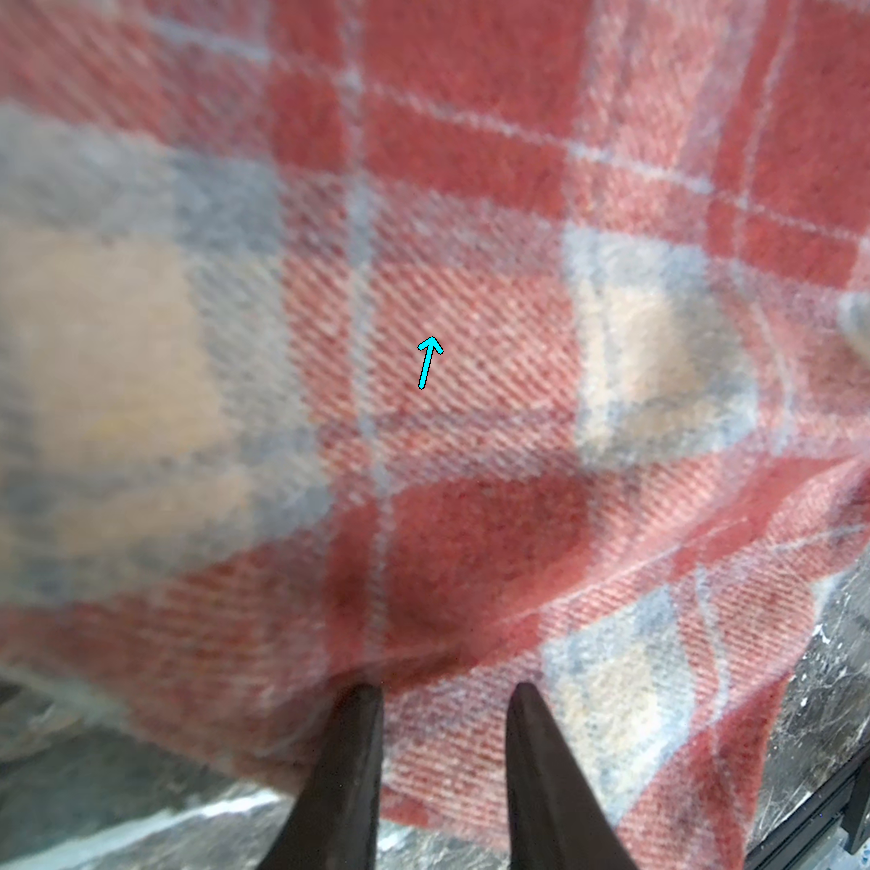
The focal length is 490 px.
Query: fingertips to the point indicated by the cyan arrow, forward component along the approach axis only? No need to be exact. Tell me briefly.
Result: The point indicated by the cyan arrow: 13 mm.
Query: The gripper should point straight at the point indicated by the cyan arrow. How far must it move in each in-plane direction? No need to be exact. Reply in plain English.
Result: 1 mm to the left and 66 mm up in the gripper frame.
